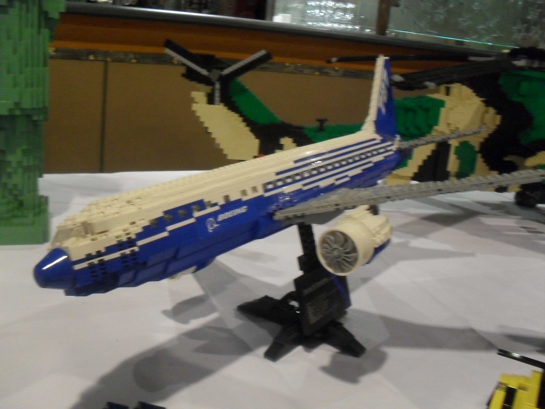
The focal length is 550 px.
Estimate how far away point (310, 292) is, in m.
0.574
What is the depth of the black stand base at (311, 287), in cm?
64.1
